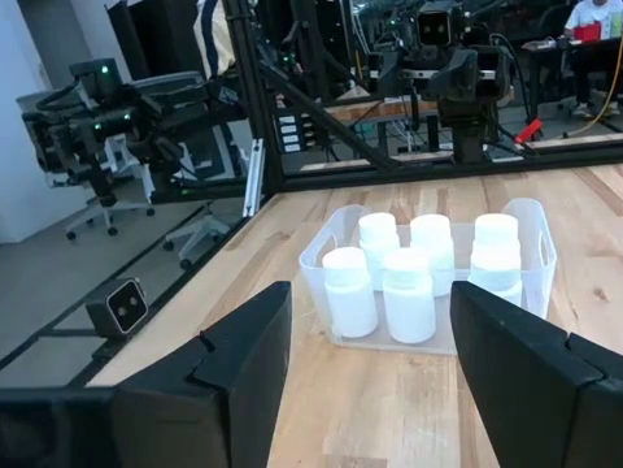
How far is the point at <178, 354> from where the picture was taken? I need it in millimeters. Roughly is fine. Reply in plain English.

I'd say 71 mm.

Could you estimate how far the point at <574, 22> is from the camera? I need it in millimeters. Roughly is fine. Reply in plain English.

Looks like 3232 mm.

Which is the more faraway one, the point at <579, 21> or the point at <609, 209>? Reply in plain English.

Probably the point at <579, 21>.

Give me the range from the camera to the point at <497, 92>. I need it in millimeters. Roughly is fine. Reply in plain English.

The point at <497, 92> sits about 523 mm away.

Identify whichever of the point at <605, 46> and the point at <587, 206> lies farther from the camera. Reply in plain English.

Probably the point at <605, 46>.

